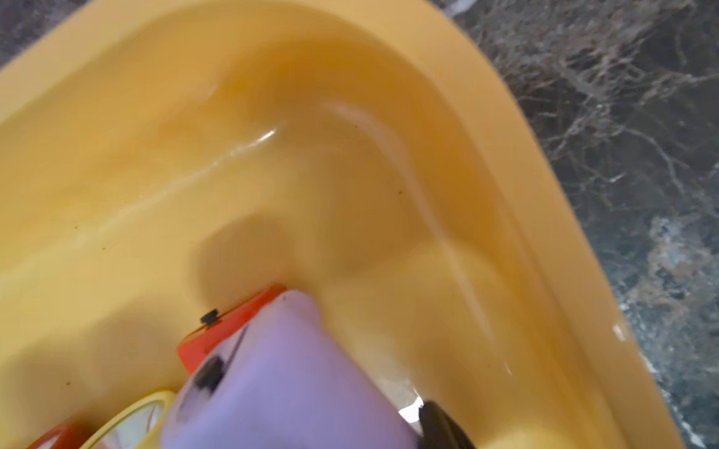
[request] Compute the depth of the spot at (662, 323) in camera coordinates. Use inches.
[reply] 5.4 inches.
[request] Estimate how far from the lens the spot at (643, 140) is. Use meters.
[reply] 0.128 meters.
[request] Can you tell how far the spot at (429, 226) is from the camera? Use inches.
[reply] 4.9 inches.
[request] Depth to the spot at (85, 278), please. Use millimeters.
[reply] 129 millimeters.
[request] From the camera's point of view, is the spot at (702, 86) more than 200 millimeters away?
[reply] No.
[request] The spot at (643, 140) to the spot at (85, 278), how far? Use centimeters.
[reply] 17.7 centimeters.
